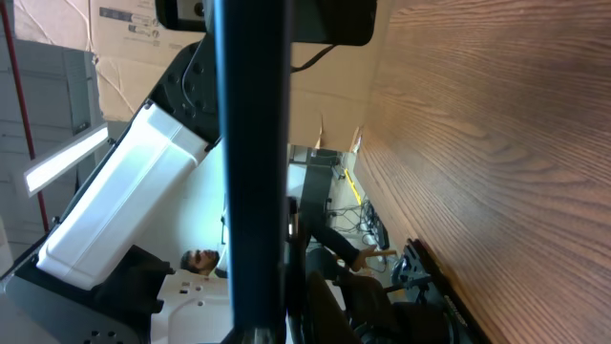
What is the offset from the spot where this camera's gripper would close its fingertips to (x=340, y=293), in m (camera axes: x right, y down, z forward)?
(0.042, 0.104, 0.254)

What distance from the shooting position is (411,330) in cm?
34.0

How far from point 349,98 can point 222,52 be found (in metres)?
0.806

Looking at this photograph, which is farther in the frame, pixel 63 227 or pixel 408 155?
pixel 408 155

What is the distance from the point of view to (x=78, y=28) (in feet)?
2.180

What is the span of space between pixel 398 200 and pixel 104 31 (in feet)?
2.356

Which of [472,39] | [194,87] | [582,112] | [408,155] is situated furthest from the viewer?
[408,155]

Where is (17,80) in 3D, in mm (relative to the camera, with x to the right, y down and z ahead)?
(-2296, -721, 2475)

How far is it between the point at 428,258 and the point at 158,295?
1.189 feet

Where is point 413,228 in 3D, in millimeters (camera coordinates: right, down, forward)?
(186, 98, 517)

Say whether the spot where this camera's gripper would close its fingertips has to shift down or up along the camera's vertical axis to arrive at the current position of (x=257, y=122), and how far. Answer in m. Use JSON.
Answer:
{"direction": "up", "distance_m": 0.041}

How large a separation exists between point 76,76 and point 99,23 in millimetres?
2647

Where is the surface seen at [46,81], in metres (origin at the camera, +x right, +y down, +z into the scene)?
(-2.175, -0.752, 2.602)

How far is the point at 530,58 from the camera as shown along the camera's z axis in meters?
0.332

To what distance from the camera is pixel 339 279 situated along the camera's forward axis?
0.368 metres

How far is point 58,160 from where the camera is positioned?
2259 mm

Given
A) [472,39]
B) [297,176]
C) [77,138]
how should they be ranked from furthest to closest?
[297,176], [77,138], [472,39]

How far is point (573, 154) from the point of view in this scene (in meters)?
0.275

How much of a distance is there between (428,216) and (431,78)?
0.232m

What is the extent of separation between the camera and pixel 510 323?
12.44 inches

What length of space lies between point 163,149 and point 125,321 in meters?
0.161

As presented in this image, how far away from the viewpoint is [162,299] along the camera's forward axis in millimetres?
295

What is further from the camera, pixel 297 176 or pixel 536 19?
pixel 297 176

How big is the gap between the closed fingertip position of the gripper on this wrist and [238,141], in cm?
6.7

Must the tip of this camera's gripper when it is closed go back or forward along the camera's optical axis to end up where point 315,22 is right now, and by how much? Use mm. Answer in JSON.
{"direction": "forward", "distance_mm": 26}

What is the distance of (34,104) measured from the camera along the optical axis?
2.644 meters

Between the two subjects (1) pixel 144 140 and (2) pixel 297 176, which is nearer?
(1) pixel 144 140
